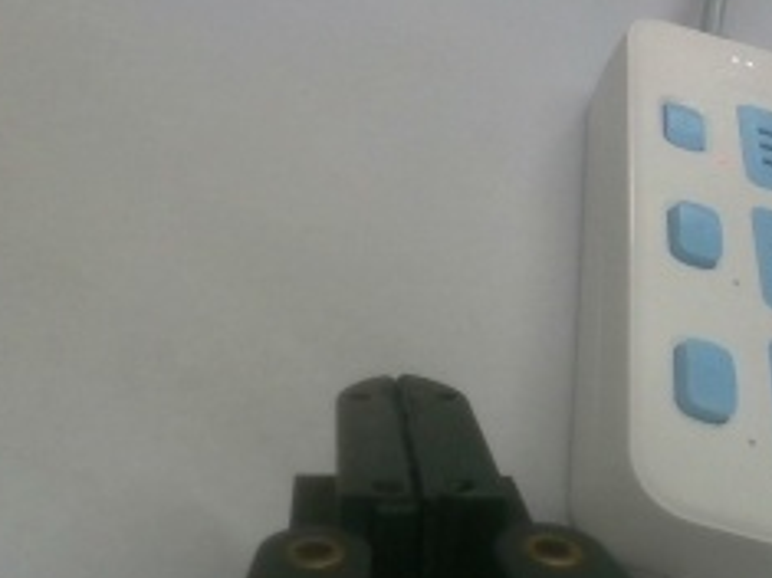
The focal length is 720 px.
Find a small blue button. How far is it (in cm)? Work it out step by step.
Pixel: (707, 379)
Edge pixels: (675, 380), (734, 380)
Size in pixels = 734 - 675 = 59 px
True size ≈ 1.3 cm
Depth = focal length × true size / size in pixels = 720 × 1.3 / 59 = 15.9 cm
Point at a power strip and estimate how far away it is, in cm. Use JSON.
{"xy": [763, 487], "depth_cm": 13.6}
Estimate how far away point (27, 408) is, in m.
0.153
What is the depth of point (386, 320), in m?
0.179
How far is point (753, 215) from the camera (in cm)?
17.5
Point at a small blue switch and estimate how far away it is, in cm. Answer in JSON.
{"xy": [681, 119], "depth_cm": 19.1}
